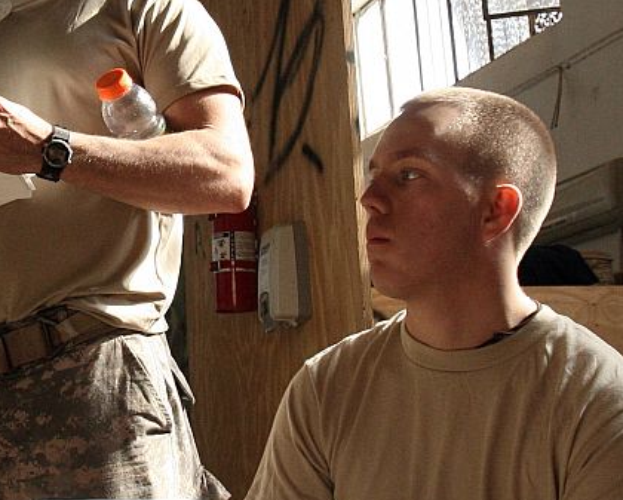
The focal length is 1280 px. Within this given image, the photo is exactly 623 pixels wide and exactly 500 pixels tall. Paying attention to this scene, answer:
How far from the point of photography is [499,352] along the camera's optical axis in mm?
1789

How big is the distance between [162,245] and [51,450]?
1.30ft

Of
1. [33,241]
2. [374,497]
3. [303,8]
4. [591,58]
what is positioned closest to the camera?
[374,497]

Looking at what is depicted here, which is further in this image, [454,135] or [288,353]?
[288,353]

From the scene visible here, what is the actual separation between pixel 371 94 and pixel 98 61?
6818mm

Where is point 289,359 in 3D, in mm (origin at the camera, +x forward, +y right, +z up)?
(3553, -59, -301)

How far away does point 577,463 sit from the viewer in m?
1.64

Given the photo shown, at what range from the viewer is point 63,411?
81.0 inches

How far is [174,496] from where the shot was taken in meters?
2.14

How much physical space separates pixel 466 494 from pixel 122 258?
0.74 metres

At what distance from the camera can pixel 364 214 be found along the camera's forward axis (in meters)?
3.12

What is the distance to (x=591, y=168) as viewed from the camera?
6.10 meters

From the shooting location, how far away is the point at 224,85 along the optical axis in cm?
218

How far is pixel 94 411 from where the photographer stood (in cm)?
205

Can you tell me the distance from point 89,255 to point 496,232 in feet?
2.23

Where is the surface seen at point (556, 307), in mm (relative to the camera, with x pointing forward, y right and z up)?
(3264, 626, -147)

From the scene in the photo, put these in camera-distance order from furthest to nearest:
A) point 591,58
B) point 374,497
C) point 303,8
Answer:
point 591,58 > point 303,8 > point 374,497

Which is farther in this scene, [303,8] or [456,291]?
[303,8]

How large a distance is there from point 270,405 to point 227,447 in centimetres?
49

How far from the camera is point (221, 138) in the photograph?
211 cm

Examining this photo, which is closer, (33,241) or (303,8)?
(33,241)

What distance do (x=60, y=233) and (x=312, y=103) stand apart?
1.45m

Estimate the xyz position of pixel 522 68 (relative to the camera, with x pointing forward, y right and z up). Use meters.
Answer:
(6.76, 1.13, 0.97)
